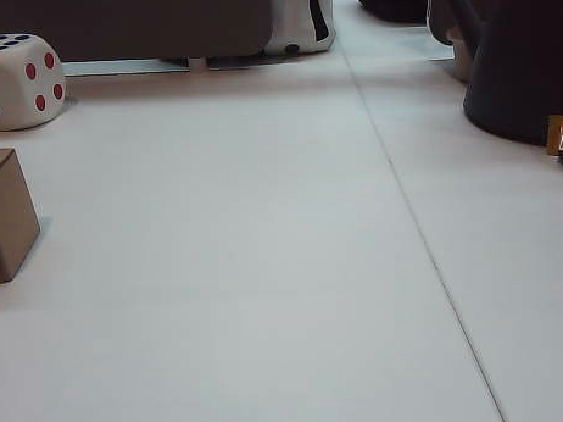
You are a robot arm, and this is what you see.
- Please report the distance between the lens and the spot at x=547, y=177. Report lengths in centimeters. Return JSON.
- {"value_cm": 45.9}
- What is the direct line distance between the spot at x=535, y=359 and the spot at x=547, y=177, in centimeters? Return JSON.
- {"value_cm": 21.7}
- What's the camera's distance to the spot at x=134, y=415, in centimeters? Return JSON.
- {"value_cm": 26.8}
